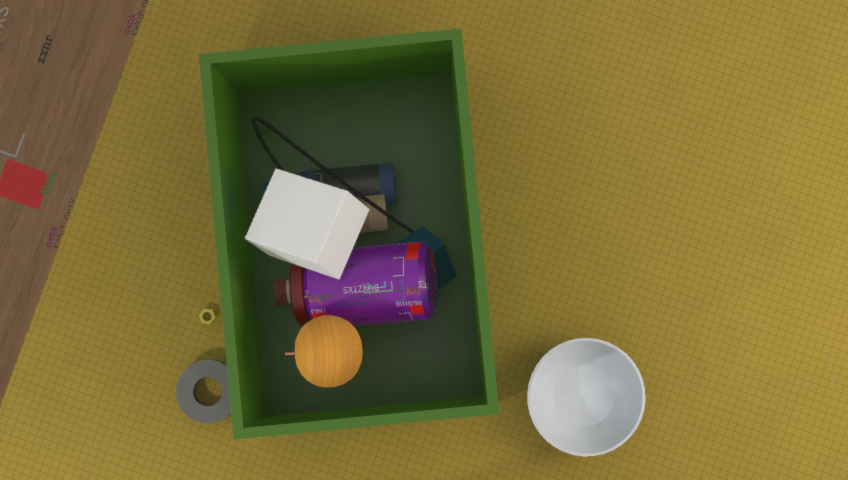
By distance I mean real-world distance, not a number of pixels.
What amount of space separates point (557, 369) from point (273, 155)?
15.43 inches

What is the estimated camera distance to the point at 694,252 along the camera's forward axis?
191.1 centimetres

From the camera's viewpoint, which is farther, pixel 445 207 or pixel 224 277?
pixel 445 207

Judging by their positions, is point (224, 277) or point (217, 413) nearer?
point (224, 277)

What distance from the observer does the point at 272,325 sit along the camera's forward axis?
1911 millimetres

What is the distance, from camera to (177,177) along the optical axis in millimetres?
1924

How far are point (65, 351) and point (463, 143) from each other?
53.2 cm

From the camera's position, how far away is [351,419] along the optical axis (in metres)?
1.688

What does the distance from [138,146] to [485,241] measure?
399 millimetres

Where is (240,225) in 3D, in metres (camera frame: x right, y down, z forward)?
(-0.194, -0.015, 1.832)

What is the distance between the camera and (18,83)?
2.716m

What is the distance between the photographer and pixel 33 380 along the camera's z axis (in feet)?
6.281

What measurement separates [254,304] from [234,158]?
0.548 ft

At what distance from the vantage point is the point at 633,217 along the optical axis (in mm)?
1914

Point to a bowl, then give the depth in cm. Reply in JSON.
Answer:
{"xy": [586, 397], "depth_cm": 190.1}

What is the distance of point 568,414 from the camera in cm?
190.0

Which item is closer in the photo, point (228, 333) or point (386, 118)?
point (228, 333)

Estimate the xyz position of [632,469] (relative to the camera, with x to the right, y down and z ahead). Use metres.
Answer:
(0.228, 0.251, 1.900)
